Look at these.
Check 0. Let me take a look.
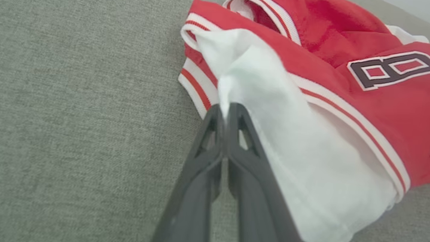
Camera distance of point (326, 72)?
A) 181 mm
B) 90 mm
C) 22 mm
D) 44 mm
A)
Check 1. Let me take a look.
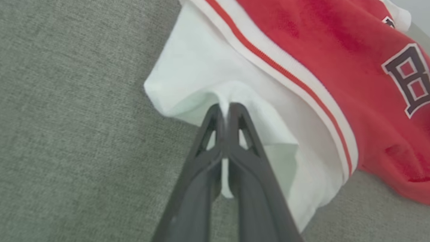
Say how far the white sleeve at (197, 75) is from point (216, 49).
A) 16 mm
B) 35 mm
A)
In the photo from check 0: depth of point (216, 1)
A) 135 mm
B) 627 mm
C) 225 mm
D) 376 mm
C)
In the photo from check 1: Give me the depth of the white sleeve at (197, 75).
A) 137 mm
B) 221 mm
A)
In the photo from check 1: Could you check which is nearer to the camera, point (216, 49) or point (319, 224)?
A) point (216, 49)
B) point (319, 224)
A)
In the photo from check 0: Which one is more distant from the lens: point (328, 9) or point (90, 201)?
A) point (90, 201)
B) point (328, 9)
B)
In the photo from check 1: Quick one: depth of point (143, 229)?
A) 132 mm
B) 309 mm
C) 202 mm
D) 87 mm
A)
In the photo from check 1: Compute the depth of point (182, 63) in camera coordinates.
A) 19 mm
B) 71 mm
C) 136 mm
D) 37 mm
C)
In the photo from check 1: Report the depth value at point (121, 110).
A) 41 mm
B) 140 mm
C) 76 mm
B)
